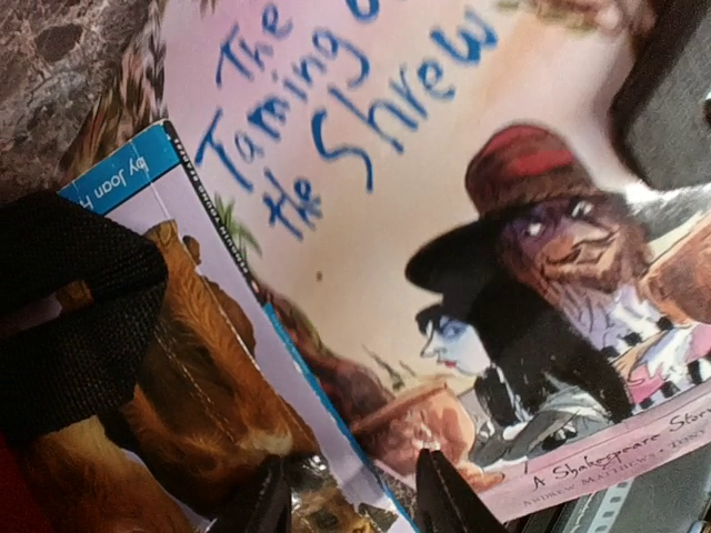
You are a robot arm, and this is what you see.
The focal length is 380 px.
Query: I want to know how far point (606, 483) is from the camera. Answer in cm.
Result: 8.8
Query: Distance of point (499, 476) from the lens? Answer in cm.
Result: 9.7
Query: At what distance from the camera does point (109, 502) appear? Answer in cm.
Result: 7.7
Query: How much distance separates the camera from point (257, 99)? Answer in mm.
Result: 72
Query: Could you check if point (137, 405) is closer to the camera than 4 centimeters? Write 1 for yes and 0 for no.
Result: 0
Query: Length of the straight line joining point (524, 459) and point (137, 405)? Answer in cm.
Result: 10.7
